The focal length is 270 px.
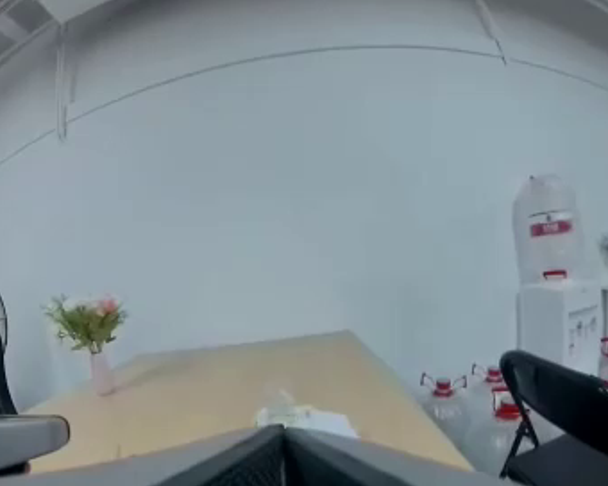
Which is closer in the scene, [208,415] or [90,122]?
[208,415]

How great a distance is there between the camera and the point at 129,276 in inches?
44.42

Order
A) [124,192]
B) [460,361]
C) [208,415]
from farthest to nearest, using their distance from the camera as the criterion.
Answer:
1. [124,192]
2. [460,361]
3. [208,415]

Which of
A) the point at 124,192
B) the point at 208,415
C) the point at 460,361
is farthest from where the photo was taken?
the point at 124,192

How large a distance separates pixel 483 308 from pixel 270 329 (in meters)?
0.987

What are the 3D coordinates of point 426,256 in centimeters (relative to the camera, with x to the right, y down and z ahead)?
(53.6, 4.6, 113.6)

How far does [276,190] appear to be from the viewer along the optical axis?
46.30 inches

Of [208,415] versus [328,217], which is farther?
[328,217]

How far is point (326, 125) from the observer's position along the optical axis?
121.8 cm

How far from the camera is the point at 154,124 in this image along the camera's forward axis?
1.237 metres

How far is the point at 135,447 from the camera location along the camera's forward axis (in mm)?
337

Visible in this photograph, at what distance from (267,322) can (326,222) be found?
49.3cm

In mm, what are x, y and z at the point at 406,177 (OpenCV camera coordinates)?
(454, -299, 1182)

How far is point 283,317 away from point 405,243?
0.611m

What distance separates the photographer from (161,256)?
1139 millimetres

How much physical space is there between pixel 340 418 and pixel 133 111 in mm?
1634

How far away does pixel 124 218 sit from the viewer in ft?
3.837

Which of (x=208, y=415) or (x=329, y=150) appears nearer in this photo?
(x=208, y=415)

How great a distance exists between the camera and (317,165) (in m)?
1.191

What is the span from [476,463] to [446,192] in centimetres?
111.1

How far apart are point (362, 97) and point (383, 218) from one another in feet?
1.953

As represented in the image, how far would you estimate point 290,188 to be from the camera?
1.177 m

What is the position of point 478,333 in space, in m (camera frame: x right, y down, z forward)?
(0.821, 0.390, 1.090)
